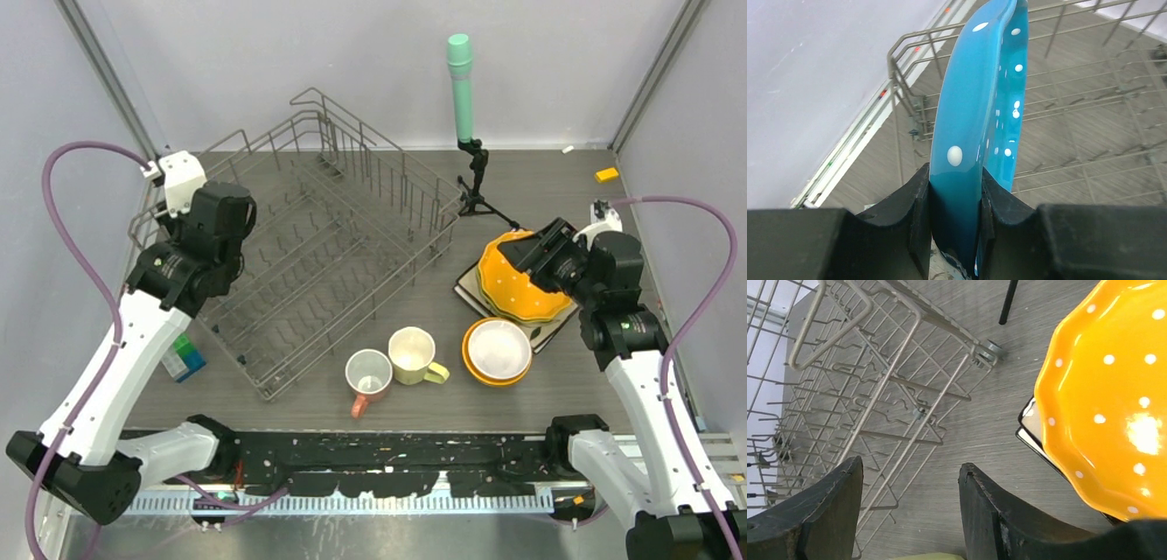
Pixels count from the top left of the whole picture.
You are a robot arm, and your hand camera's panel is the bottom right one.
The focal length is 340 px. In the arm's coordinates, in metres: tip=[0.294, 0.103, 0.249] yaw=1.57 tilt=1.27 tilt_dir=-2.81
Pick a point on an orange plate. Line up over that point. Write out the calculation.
Orange plate: at (1151, 390)
Spot straight below the gripper: (1067, 488)
Offset right in the image ≈ 0.064 m
Offset up in the image ≈ 0.065 m
Image right, in the arm's axes = (cos(yaw), sin(yaw)) = (cos(1.57), sin(1.57)) = (0.001, 1.000)
Image up, in the arm's axes = (-sin(yaw), cos(yaw)) = (-1.000, 0.001)
Move = offset right * image right + offset up * image up = 0.064 * (0.001, 1.000) + 0.065 * (-1.000, 0.001) = (-0.065, 0.064) m
New position = tip + move = (0.294, 0.103) + (-0.065, 0.064) = (0.229, 0.167) m
Length of the move = sqrt((-0.065)^2 + 0.064^2) = 0.091 m
Lined up before the move (within 0.02 m)? 0.091 >= 0.02, so no
